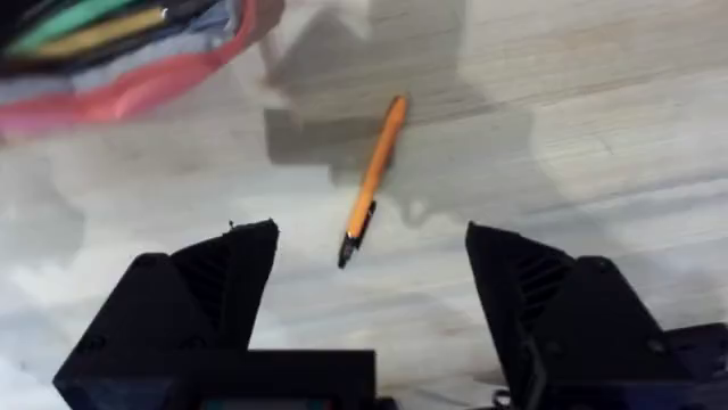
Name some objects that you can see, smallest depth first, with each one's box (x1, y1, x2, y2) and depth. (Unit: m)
- green pen: [6, 0, 135, 55], 0.234 m
- yellow pencil: [27, 7, 166, 58], 0.239 m
- orange pen: [338, 96, 408, 269], 0.322 m

